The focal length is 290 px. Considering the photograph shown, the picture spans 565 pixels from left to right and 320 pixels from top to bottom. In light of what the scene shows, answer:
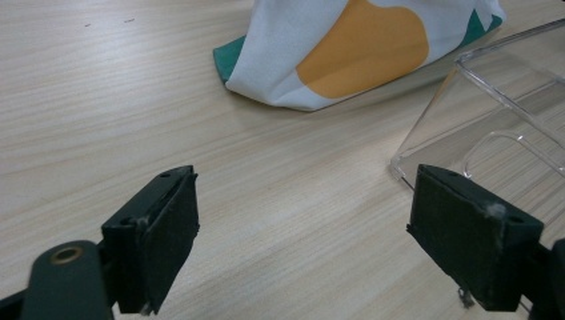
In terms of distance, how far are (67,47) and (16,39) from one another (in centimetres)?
3.5

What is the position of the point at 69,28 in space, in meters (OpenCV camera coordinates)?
(-0.173, -0.107, 0.233)

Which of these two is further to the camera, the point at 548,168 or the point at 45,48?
the point at 45,48

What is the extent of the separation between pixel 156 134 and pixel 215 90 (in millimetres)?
57

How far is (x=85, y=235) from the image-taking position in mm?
137

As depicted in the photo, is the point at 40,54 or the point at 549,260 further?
the point at 40,54

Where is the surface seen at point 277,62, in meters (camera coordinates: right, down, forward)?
(-0.003, -0.064, 0.187)

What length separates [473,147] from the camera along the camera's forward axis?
15.8 cm

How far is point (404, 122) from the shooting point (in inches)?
8.94

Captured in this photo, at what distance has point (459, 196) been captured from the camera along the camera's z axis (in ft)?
0.252

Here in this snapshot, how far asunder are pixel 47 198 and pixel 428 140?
213 mm

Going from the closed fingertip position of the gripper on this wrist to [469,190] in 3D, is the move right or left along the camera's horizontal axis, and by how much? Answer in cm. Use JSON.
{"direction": "right", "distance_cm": 4.1}

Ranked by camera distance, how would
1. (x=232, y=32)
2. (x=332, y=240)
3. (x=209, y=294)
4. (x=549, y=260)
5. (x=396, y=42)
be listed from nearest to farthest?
(x=549, y=260) < (x=209, y=294) < (x=332, y=240) < (x=396, y=42) < (x=232, y=32)

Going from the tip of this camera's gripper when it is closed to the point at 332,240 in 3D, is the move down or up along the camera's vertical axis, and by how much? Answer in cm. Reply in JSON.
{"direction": "down", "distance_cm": 3.6}

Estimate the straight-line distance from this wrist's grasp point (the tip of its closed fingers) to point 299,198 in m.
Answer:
0.057

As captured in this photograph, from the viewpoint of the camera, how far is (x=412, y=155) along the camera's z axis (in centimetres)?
19.0

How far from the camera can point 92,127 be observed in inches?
6.94

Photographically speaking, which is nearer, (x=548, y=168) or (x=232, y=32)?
(x=548, y=168)

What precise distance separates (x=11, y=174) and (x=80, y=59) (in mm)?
104

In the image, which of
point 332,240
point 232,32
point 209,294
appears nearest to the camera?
point 209,294

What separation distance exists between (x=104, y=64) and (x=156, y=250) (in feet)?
0.658

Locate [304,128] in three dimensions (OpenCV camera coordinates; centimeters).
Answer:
(1.5, -2.2, 20.5)

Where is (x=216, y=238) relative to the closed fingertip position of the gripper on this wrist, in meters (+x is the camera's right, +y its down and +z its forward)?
(-0.043, 0.032, 0.033)

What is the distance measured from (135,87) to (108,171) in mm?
73

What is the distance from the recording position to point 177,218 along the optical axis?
0.263ft

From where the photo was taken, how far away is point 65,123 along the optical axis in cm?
17.5

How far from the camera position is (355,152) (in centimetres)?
19.8
